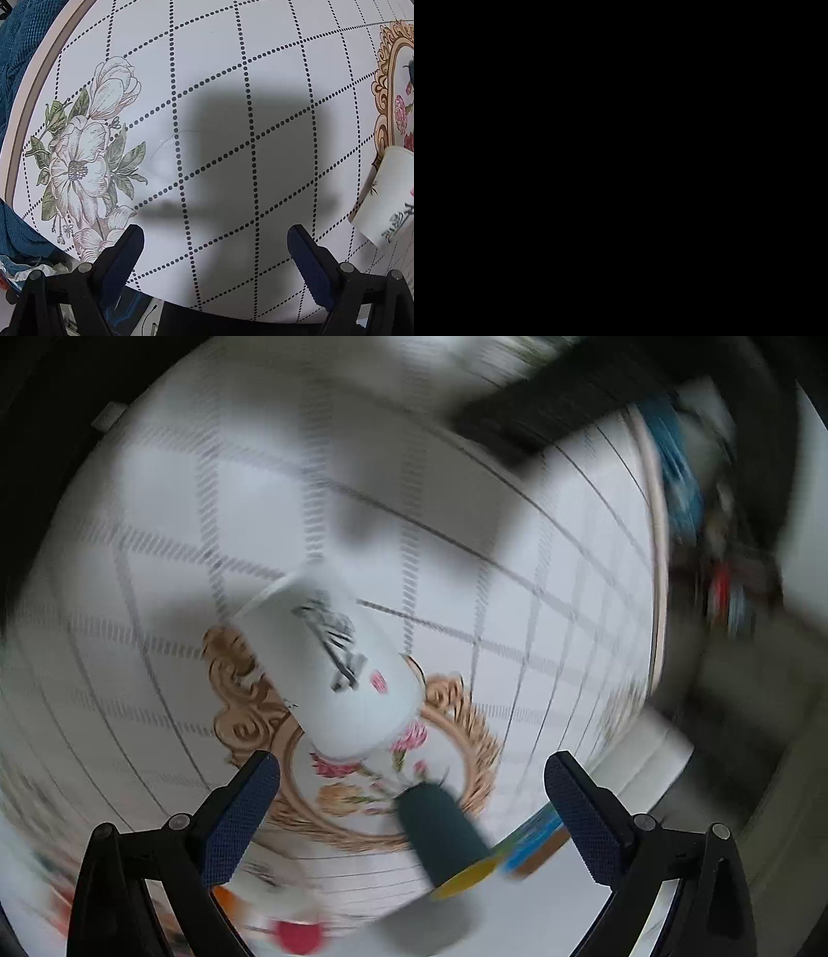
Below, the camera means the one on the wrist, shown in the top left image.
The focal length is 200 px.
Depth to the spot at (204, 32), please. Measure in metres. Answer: The spot at (204, 32) sits about 0.20 metres away.
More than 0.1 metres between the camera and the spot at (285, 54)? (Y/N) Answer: Y
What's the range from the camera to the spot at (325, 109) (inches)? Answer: Close to 9 inches.
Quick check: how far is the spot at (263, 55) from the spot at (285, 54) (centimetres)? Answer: 3 centimetres or so.
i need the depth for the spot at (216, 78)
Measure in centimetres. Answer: 21 centimetres or so.
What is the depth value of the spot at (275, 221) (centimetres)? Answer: It's about 24 centimetres away.
